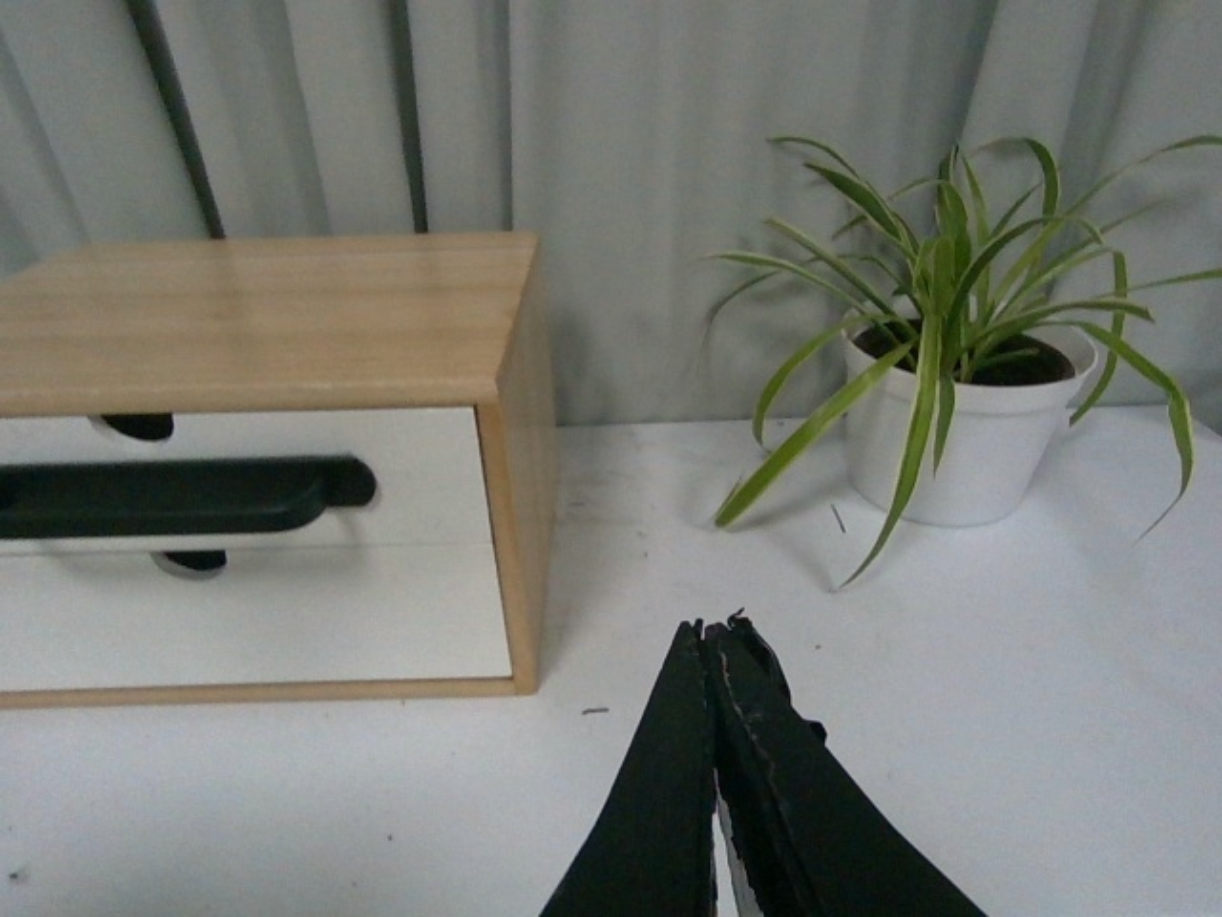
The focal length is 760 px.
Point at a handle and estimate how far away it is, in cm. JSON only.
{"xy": [214, 495], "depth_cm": 34.5}
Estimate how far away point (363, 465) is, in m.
0.36
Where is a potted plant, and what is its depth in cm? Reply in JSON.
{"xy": [957, 325], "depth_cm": 54.3}
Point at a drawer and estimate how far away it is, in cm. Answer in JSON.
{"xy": [422, 449], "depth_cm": 35.4}
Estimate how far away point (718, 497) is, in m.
0.62
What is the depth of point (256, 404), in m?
0.34
